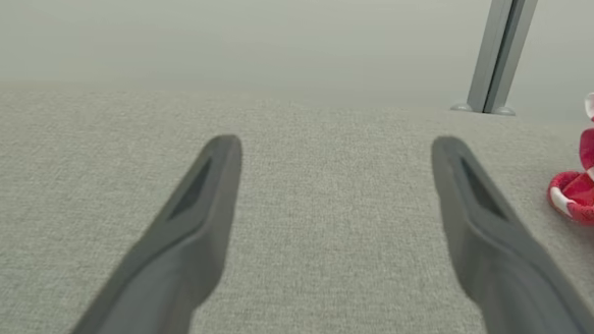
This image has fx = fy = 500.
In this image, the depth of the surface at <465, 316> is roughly 9.6 inches.
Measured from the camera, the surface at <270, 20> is 28.5 inches away.
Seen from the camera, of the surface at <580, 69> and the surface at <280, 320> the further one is the surface at <580, 69>.
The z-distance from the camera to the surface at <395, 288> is 10.2 inches.
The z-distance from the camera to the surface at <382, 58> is 28.9 inches.
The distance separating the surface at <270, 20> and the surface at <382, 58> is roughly 6.9 inches.
